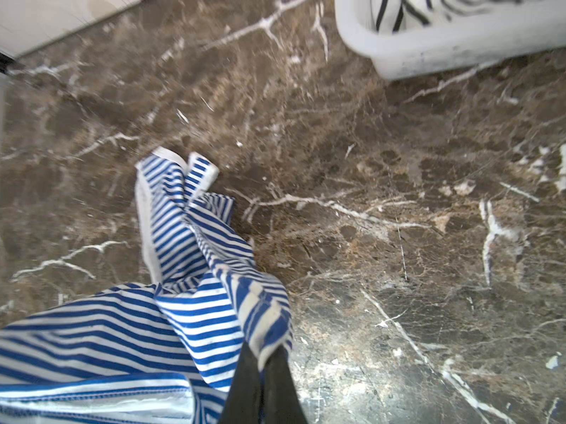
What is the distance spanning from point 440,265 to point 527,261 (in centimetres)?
6.4

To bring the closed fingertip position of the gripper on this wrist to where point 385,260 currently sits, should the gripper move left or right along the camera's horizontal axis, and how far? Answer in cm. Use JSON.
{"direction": "right", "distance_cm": 11.1}

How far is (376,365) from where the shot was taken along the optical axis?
24.9cm

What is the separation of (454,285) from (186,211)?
28.7 centimetres

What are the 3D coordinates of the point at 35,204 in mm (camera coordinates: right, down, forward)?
(-470, -13, 411)

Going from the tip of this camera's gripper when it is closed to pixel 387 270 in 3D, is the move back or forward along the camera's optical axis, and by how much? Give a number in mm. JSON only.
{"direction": "forward", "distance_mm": 157}

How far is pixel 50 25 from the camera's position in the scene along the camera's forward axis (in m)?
0.430

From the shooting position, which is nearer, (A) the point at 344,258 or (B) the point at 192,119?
(A) the point at 344,258

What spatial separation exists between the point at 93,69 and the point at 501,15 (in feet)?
1.766

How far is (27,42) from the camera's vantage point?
462 mm

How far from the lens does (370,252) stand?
257 millimetres

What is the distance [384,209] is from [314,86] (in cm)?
15.5

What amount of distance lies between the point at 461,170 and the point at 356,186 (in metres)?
0.094

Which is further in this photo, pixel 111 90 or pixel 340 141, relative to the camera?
pixel 111 90

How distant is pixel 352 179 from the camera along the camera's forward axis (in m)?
0.267

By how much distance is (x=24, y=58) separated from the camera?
1.484ft

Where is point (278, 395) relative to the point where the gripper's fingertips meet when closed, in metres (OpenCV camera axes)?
(0.007, -0.004, -0.031)

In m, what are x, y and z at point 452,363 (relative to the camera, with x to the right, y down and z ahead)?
(0.154, 0.130, 0.234)

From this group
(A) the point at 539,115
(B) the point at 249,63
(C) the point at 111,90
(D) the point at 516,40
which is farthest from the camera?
(C) the point at 111,90

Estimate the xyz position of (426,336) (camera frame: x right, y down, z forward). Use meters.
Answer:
(0.135, 0.110, 0.240)

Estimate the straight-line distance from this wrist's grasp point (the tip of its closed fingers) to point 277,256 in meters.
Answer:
0.187

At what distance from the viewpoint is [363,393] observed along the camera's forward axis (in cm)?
25.0

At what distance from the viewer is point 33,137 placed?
0.427m

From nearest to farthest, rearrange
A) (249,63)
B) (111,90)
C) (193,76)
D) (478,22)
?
(478,22), (249,63), (193,76), (111,90)

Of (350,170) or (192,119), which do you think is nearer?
(350,170)

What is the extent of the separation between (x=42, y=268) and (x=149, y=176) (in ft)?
0.985

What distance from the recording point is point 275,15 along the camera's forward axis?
304 millimetres
